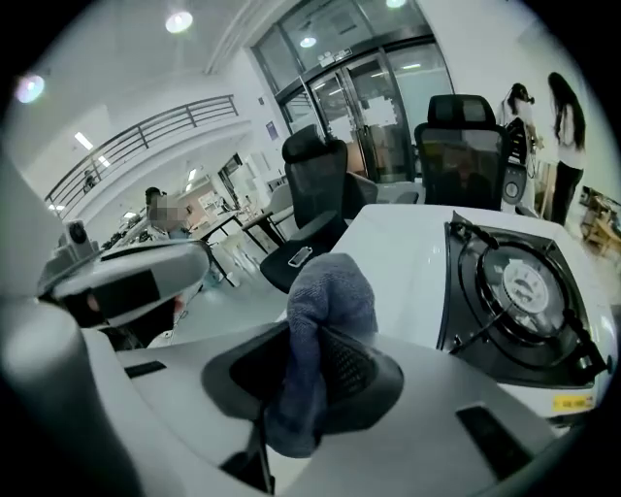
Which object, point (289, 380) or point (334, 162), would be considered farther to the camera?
point (334, 162)

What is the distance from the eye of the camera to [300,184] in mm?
940

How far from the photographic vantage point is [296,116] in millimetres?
2779

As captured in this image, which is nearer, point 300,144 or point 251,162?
point 300,144

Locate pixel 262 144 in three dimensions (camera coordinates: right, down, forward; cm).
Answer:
(-122.1, -296.7, 342.4)

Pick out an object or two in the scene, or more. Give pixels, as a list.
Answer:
- cloth (326, 292)

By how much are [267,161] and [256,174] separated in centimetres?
48.0

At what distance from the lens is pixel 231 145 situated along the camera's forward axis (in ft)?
12.169

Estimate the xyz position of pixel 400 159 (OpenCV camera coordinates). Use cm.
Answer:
(176.8, -174.3, 223.2)

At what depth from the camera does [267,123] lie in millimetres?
2914

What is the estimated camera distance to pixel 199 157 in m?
3.433

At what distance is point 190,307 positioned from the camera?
5.764 feet

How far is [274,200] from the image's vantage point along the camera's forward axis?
154.7cm

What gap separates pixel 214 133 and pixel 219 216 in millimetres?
2819

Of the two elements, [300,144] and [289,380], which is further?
[300,144]

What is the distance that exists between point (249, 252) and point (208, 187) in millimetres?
3997

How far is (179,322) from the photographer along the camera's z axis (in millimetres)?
1543

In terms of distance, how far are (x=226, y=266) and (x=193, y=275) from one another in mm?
2630
